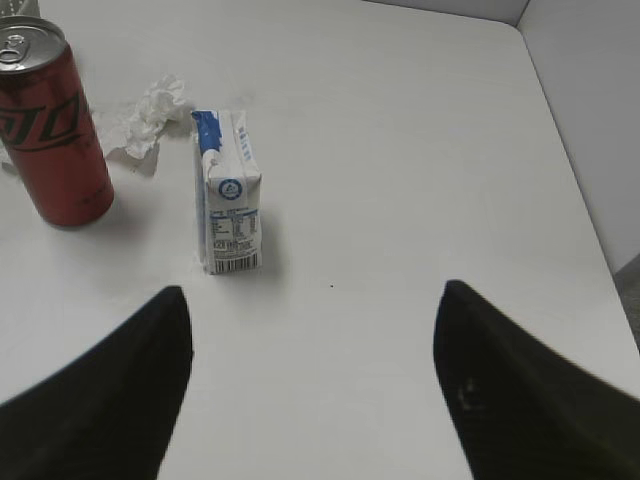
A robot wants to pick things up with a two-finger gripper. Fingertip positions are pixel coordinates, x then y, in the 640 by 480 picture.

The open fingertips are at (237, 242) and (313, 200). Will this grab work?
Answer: No

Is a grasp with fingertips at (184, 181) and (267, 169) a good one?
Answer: Yes

